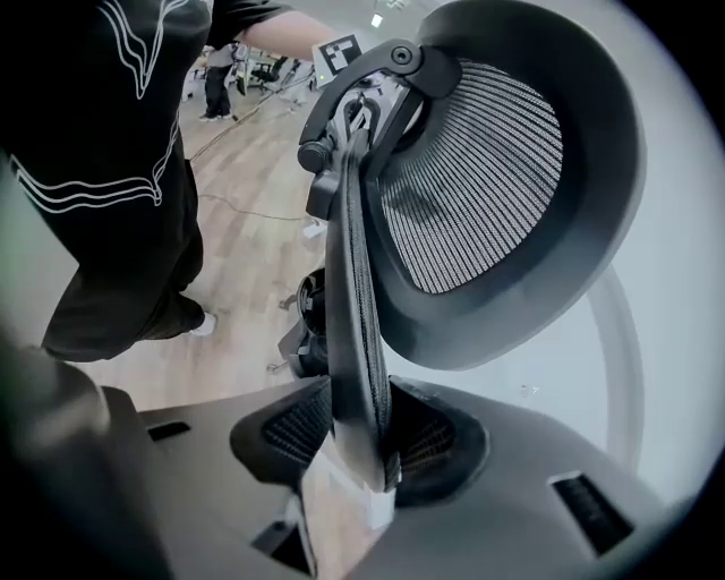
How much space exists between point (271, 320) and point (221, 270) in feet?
1.424

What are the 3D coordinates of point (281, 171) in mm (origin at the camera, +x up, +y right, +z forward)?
(1173, -789, 1390)

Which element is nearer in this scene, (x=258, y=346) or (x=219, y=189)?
(x=258, y=346)

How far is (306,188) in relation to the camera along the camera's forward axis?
1487mm

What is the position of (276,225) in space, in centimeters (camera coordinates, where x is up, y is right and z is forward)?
(49.2, -64.3, 117.4)

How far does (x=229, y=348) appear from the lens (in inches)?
29.48

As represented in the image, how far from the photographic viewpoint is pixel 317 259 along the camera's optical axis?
50.34 inches

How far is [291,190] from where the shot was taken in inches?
54.10

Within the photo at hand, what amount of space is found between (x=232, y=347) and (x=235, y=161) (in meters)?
1.613

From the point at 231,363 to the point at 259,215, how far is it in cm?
102.3

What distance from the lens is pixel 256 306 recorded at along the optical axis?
915 millimetres

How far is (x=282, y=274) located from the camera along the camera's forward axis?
3.535ft

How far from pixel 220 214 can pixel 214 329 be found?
79.2cm

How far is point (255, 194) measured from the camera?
115.0cm

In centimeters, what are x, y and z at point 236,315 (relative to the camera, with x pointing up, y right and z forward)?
(-13.9, -70.6, 83.0)

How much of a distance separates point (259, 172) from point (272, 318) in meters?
1.348

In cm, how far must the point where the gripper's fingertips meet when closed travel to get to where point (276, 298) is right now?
103.7

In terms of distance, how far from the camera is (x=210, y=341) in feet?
2.299

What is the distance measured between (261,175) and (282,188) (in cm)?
25.2

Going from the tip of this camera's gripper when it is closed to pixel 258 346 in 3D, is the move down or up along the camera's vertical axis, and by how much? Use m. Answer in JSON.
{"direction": "down", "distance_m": 0.256}

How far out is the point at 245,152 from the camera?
1.227 m

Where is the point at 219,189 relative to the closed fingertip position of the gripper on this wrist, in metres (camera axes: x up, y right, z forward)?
(0.835, -1.095, 0.869)
